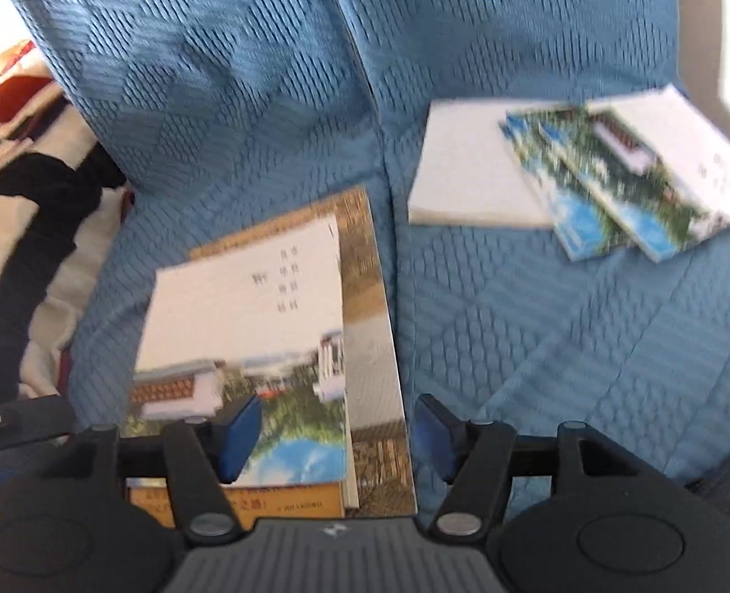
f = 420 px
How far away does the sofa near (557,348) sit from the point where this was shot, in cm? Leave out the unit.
24.8

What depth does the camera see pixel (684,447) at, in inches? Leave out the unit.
7.5

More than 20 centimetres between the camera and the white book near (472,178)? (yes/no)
yes

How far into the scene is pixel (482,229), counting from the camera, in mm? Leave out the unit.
316

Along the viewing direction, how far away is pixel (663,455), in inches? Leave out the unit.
7.5

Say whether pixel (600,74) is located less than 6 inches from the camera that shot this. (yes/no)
no

